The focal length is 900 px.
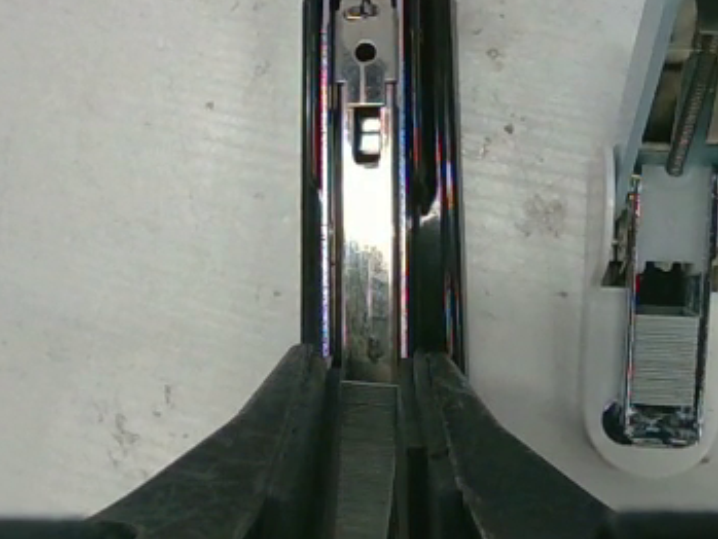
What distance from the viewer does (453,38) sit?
191mm

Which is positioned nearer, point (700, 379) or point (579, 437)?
point (700, 379)

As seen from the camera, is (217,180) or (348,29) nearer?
(348,29)

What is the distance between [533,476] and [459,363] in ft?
0.318

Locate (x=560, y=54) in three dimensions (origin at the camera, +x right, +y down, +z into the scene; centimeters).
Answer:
(4.3, -4.6, 18.9)

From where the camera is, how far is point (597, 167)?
0.616 ft

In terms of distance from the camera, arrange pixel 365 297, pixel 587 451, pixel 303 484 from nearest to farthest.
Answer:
1. pixel 303 484
2. pixel 365 297
3. pixel 587 451

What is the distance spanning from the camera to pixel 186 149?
0.200 metres

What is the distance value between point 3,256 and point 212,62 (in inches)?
2.57

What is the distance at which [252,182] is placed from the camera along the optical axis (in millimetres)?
198

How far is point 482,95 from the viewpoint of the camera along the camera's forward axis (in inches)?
7.52

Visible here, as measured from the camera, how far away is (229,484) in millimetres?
88

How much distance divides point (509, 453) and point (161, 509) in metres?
0.038

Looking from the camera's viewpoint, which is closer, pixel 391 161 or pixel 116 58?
pixel 391 161

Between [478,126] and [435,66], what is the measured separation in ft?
0.070

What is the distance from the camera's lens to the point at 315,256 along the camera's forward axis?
0.169 metres

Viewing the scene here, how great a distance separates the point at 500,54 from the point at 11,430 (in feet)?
0.453

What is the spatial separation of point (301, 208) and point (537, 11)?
0.066 m

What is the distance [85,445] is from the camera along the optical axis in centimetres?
20.3

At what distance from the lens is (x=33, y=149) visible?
205 millimetres

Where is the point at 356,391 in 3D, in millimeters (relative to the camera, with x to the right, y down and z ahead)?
(0, 21, 154)

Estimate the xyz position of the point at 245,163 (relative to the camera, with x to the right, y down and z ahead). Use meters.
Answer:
(-0.025, -0.024, 0.198)

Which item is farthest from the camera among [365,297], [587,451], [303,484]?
[587,451]
